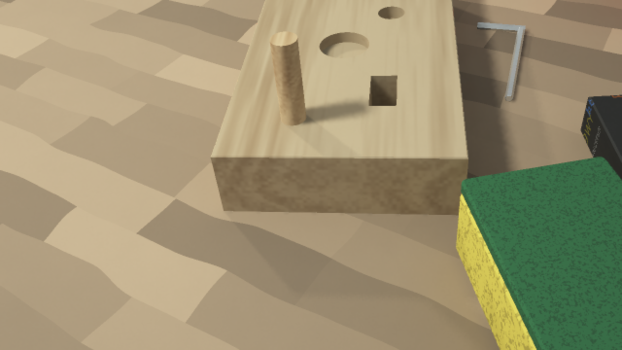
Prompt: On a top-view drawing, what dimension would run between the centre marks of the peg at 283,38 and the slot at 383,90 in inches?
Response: 1.8 inches

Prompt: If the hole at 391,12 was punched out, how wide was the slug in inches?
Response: 0.6 inches

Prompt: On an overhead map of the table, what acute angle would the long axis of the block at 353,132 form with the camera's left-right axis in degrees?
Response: 84°

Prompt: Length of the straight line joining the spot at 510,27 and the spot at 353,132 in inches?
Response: 6.7 inches

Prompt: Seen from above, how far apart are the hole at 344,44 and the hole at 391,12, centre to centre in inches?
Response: 1.6 inches

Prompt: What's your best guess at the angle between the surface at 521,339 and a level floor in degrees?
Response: 90°

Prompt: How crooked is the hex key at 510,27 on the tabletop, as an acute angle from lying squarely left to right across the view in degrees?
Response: 72°

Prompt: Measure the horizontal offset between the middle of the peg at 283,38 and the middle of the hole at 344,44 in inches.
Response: 2.6 inches

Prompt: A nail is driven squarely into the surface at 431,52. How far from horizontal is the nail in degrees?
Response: 90°

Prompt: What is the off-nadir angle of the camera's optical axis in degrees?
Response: 49°

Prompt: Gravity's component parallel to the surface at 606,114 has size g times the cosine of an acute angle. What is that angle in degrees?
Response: 90°

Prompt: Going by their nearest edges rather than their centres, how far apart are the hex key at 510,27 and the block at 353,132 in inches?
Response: 0.7 inches

